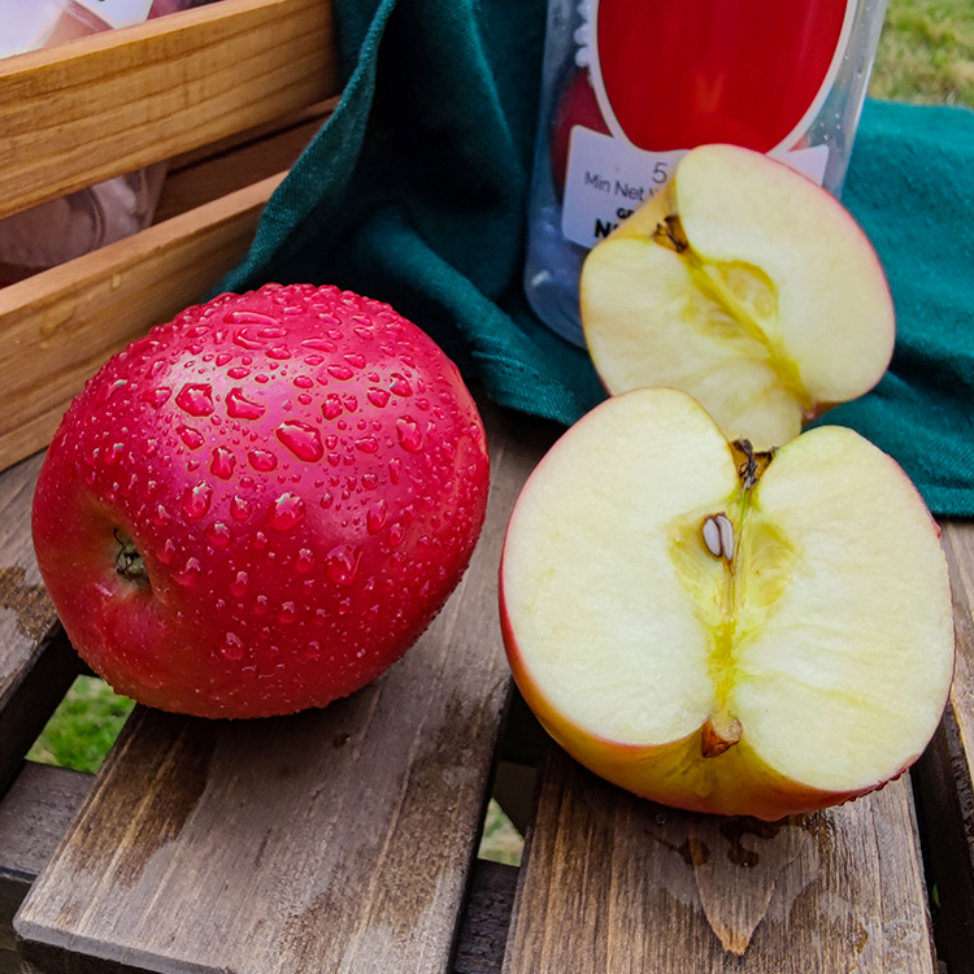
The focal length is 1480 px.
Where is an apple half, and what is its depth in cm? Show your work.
Pixel: (726, 611)
Opposite edges: (512, 517), (944, 700)
Apparent size = √((944 - 512)² + (700 - 517)²) = 469 px
Real size ≈ 7.4 cm
Depth = focal length × real size / apparent size = 1480 × 7.4 / 469 = 23.4 cm
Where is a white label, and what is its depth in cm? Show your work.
Pixel: (631, 179)
Opposite edges: (566, 190), (826, 151)
Apparent size = √((826 - 566)² + (190 - 151)²) = 263 px
Real size ≈ 5.9 cm
Depth = focal length × real size / apparent size = 1480 × 5.9 / 263 = 33.2 cm
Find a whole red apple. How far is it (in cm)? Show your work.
Pixel: (262, 503)
Opposite edges: (72, 639), (453, 366)
Apparent size = √((453 - 72)² + (639 - 366)²) = 469 px
Real size ≈ 7.4 cm
Depth = focal length × real size / apparent size = 1480 × 7.4 / 469 = 23.4 cm
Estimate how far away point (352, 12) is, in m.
0.33
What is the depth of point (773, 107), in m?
0.31
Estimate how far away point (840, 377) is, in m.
0.30
